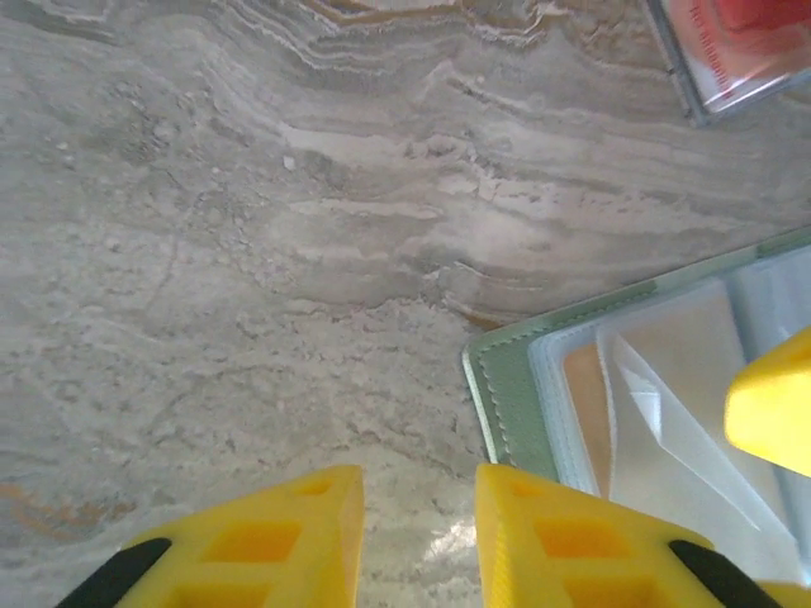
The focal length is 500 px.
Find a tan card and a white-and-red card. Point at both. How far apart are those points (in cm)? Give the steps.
Tan card: pixel (583, 392), depth ≈ 12.5 cm
White-and-red card: pixel (738, 43), depth ≈ 13.3 cm
Offset across the image ≈ 10.3 cm
Depth offset = 13.3 − 12.5 = 0.8 cm
Distance = √(offset across the image² + depth offset²) = √(10.3² + 0.8²) = 10.3 cm
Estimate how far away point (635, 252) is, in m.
0.135
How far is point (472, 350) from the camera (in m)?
0.116
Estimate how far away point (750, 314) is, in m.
0.147
